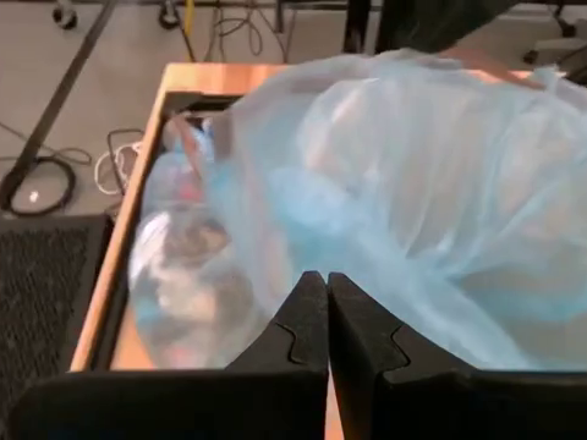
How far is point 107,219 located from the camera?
2.796ft

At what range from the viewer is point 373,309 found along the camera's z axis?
3.16 inches

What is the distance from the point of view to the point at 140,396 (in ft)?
0.113

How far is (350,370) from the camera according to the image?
7.9 cm

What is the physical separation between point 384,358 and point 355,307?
0.020 meters

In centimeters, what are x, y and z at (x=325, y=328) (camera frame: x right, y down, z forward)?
(0.6, 2.0, 7.3)

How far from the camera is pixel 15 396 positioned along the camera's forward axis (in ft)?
2.117

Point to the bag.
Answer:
[453, 194]

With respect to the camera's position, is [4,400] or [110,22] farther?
[110,22]

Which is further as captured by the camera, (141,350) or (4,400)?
(4,400)

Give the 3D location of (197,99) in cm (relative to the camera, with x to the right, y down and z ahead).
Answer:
(-15.7, -19.7, 65.2)

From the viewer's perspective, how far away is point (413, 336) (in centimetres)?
6.9

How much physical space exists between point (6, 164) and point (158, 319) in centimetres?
177.6

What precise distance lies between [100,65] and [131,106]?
1.354 feet

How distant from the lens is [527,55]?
2.013m

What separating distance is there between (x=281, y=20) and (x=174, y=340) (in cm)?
225.2

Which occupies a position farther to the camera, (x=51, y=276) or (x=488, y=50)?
(x=488, y=50)

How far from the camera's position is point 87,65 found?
6.917 feet
